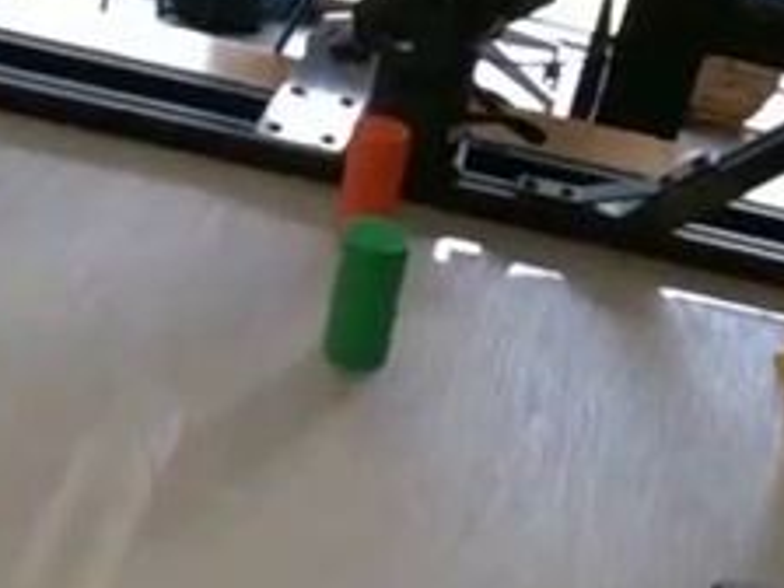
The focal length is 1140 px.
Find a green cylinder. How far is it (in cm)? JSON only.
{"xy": [376, 243], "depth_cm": 47.9}
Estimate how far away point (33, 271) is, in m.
0.520
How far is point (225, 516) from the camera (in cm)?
42.3
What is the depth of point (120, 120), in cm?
63.1
